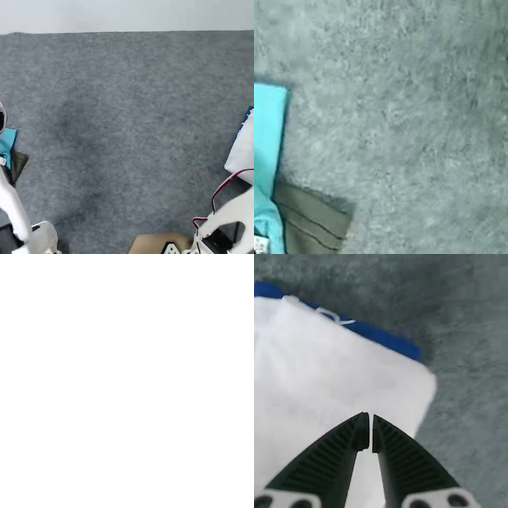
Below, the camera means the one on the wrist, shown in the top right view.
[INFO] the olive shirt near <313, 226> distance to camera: 26.3 cm
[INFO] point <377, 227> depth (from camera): 26.8 cm
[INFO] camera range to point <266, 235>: 25.1 cm
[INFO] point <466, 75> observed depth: 27.3 cm
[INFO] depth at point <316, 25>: 27.6 cm
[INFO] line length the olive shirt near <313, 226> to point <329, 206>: 1.2 cm
